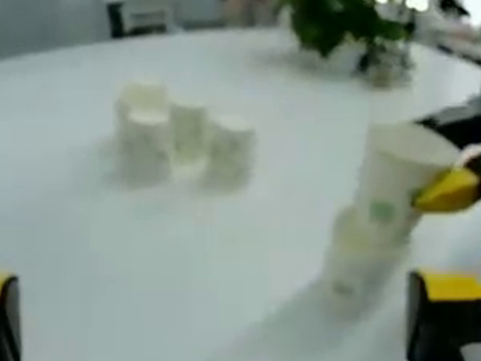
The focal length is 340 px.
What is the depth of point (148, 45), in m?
1.104
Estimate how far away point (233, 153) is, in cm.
39.8
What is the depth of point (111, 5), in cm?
276.1
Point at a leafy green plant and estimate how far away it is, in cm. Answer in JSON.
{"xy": [332, 15], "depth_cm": 78.2}
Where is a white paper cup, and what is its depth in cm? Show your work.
Position in the image: (233, 135)
Edge pixels: (208, 150), (253, 153)
Apparent span = sqrt((253 - 208)^2 + (153 - 150)^2) = 45 px
Real span ≈ 5.3 cm
Distance = focal length * real span / apparent span = 340 * 5.3 / 45 = 40.0 cm
